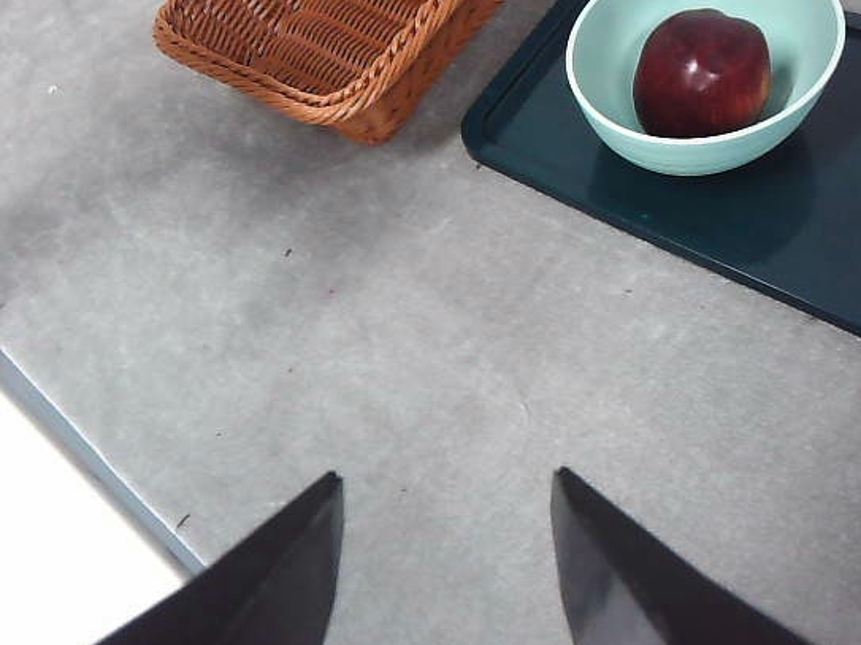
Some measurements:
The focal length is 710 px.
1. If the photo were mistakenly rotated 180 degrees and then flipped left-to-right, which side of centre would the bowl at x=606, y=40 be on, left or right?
right
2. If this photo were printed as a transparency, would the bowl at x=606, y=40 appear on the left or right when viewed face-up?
right
